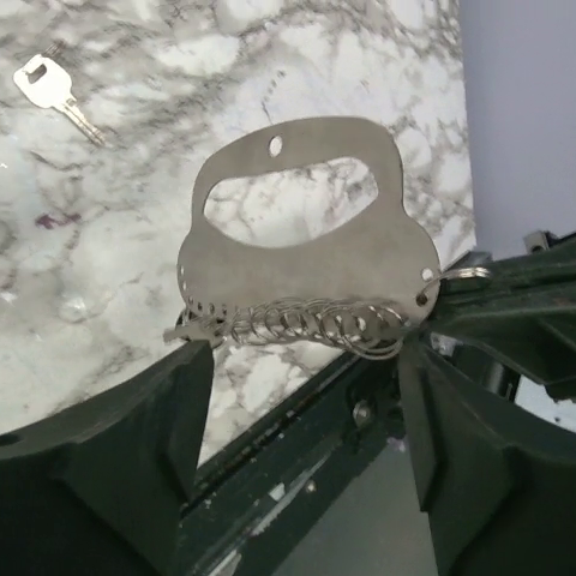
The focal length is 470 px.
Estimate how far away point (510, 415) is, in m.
0.087
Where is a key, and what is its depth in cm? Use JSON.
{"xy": [41, 78], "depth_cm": 25.6}
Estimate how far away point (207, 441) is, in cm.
37.1
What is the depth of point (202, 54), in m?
0.333
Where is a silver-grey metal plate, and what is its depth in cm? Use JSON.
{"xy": [375, 257], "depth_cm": 15.5}
